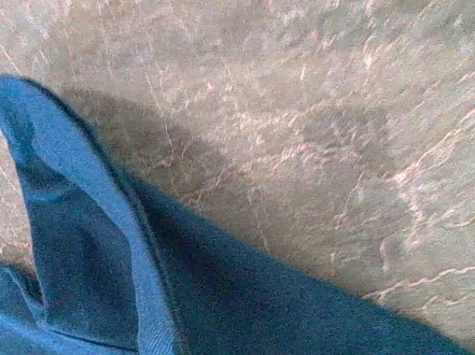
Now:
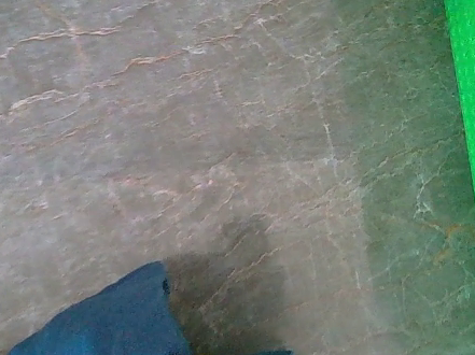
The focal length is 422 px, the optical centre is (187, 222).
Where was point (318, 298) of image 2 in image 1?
out of view
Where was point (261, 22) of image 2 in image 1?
out of view
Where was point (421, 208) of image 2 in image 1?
out of view
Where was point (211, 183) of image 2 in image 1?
out of view
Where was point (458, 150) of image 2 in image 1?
out of view
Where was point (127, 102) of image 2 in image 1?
out of view
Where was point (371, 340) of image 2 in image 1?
out of view
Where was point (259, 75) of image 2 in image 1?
out of view
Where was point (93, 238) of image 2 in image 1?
[211, 52]
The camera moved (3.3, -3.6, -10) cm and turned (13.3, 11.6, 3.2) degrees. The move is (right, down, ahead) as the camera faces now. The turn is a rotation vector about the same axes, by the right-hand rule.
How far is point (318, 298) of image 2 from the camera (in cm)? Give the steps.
Match in image 1: out of view, so can't triangulate
Estimated depth ≈ 25.1 cm
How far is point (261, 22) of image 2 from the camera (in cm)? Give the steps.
Match in image 1: out of view, so can't triangulate
Estimated depth ≈ 26.0 cm
